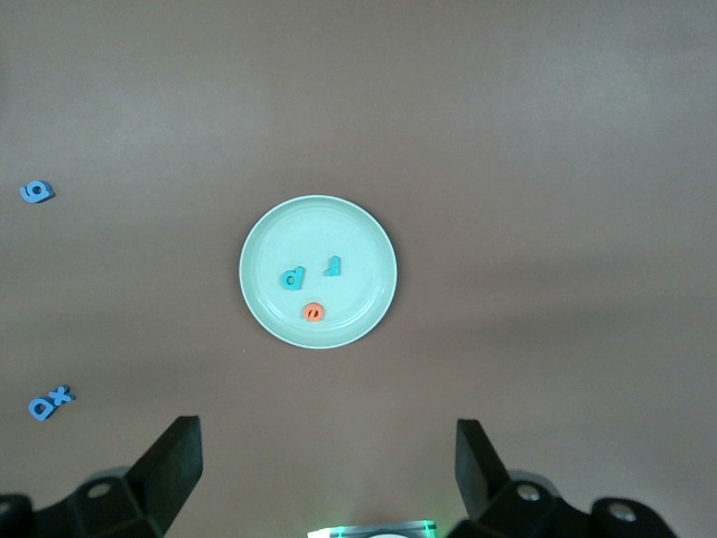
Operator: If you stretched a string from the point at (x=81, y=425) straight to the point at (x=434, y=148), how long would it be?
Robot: I get 625mm.
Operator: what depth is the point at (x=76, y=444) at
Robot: Estimated at 623mm.
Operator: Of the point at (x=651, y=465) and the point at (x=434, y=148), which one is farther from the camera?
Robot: The point at (x=651, y=465).
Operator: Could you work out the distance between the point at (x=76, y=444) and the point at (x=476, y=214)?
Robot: approx 653mm
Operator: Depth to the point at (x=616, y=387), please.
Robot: The point at (x=616, y=387) sits about 616mm away.
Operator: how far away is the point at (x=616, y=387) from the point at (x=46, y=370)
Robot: They're about 806mm apart.
